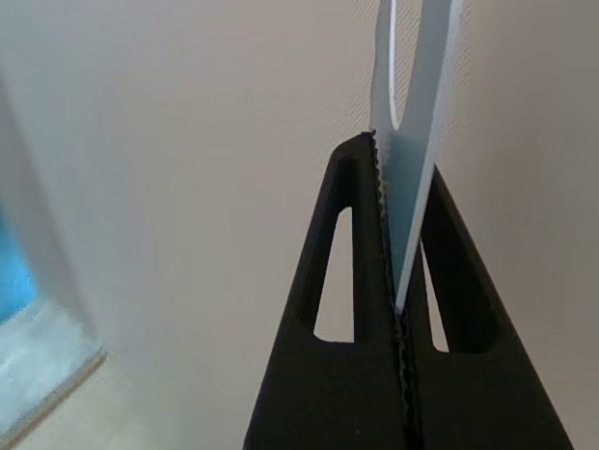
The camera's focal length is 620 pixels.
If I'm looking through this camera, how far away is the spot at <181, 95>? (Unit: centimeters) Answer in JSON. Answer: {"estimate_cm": 38.1}
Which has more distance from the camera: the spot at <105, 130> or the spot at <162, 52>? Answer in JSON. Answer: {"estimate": "spot at <105, 130>"}
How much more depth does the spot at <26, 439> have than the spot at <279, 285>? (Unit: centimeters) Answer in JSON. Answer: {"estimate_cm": 73.6}
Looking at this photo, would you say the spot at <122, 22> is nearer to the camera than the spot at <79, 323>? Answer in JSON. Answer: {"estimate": true}
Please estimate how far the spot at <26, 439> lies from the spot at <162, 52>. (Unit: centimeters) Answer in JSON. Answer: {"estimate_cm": 99.1}
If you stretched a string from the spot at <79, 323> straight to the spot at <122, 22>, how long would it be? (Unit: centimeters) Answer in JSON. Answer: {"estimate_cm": 100.1}
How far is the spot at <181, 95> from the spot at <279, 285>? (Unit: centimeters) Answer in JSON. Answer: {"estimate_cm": 13.4}
